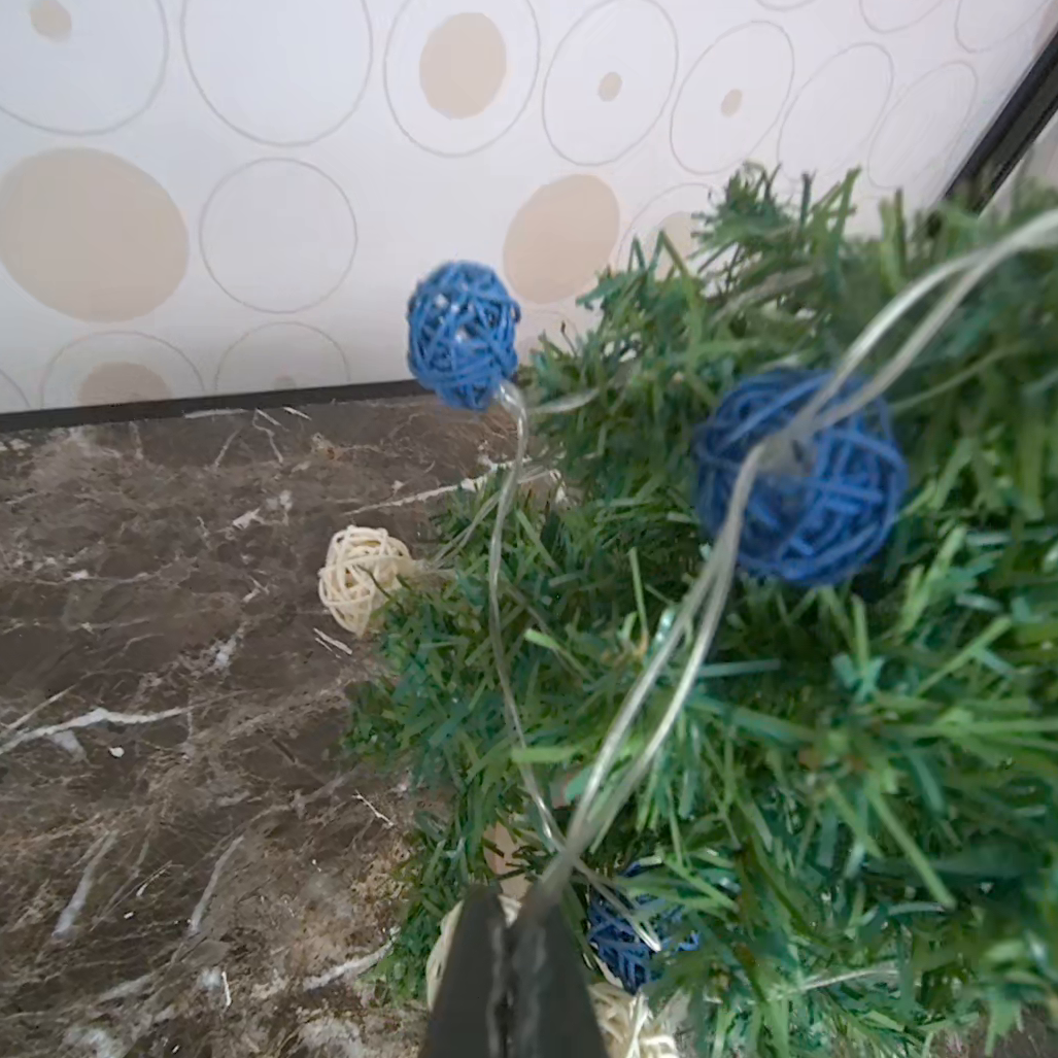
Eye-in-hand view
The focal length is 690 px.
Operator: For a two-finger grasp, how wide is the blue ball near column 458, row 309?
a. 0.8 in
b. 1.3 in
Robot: a
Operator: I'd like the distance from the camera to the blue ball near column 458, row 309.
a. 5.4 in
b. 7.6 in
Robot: a
